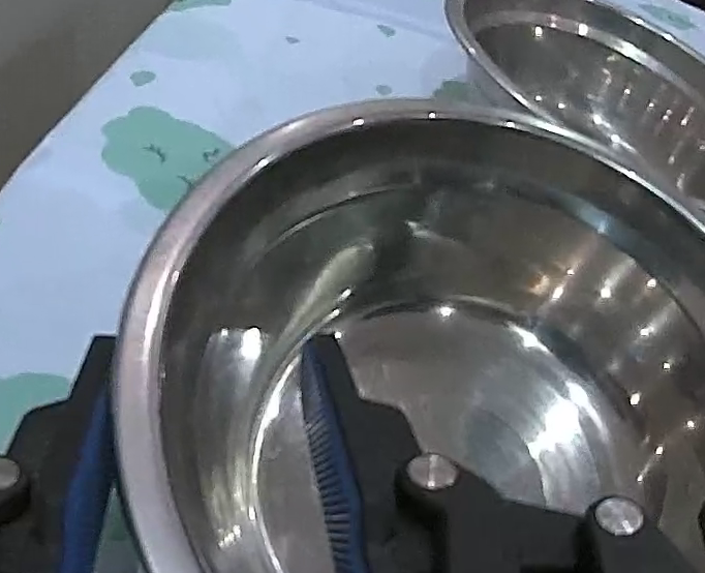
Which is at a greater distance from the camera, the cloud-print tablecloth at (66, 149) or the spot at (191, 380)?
The cloud-print tablecloth at (66, 149), by depth.
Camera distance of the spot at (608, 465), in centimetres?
Roughly 17.3 centimetres from the viewpoint.
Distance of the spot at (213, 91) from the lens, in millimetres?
The camera is 263 millimetres from the spot at (213, 91).
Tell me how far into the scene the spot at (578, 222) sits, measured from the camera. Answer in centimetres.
That's 18.8 centimetres.
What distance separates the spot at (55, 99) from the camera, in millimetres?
726 millimetres from the camera.
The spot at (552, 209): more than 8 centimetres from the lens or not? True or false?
true
